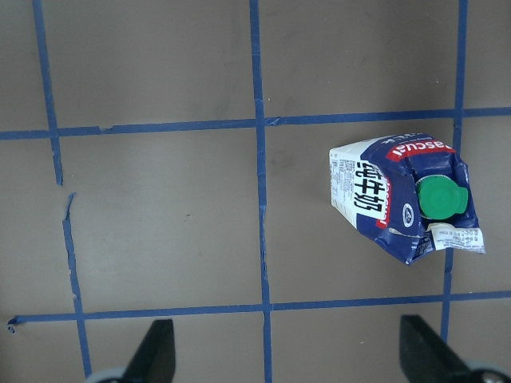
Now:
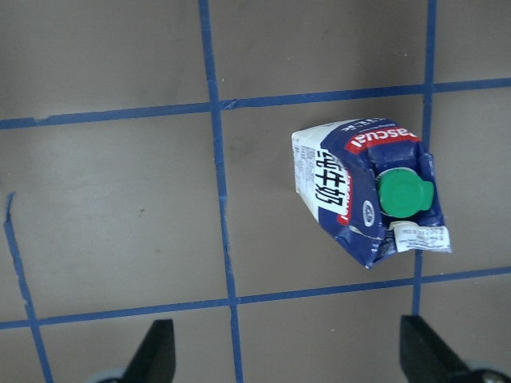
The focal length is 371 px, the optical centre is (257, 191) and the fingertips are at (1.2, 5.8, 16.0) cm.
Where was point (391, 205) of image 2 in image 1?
[429, 207]
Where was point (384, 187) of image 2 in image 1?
[423, 192]
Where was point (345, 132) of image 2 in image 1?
[385, 145]
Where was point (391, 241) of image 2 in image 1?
[429, 240]
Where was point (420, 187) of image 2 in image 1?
[456, 192]
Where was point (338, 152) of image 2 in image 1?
[379, 161]
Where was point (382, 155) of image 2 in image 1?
[420, 163]
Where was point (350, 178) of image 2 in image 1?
[389, 185]
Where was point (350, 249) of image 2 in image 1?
[390, 249]
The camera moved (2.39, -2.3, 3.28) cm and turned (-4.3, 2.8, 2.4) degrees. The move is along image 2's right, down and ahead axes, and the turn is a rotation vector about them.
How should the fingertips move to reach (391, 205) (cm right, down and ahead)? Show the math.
Match in image 1: (429, 207)
Lens distortion: small
Without the rotation = (429, 207) rotated by (4.3, -2.8, -2.4) degrees = (407, 172)
Shift in y = 172 - 205 = -33 px
Pixels from centre = 172 - 191 = -19 px
Depth = (focal length · move down - pixels from centre · move ahead) / shift = (371 · (-2.3) - (-19) · 3.28) / (-33) = (-853.3 - (-62.32)) / (-33) = -790.98 / (-33) = 24.0 cm
Right of the camera = (x - centre x) · depth / focal length = (391 - 257) · 24.0 / 371 = 8.7 cm
Down from the camera = (y - centre y) · depth / focal length = (205 - 191) · 24.0 / 371 = 0.9 cm
Offset = (right, down, depth) - fingertips = (8.7, 0.9, 24.0) - (1.2, 5.8, 16.0) = (7.5, -4.9, 8.0) cm
Would closing now pinch that exact spot? no
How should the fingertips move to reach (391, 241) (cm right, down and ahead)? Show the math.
Match in image 1: (429, 240)
Lens distortion: small
Without the rotation = (429, 240) rotated by (4.3, -2.8, -2.4) degrees = (408, 205)
Shift in y = 205 - 241 = -36 px
Pixels from centre = 205 - 191 = 14 px
Depth = (focal length · move down - pixels from centre · move ahead) / shift = (371 · (-2.3) - 14 · 3.28) / (-36) = (-853.3 - 45.92) / (-36) = -899.22 / (-36) = 25.0 cm
Right of the camera = (x - centre x) · depth / focal length = (391 - 257) · 25.0 / 371 = 9.0 cm
Down from the camera = (y - centre y) · depth / focal length = (241 - 191) · 25.0 / 371 = 3.4 cm
Offset = (right, down, depth) - fingertips = (9.0, 3.4, 25.0) - (1.2, 5.8, 16.0) = (7.8, -2.4, 9.0) cm
Would closing now pinch that exact spot? no
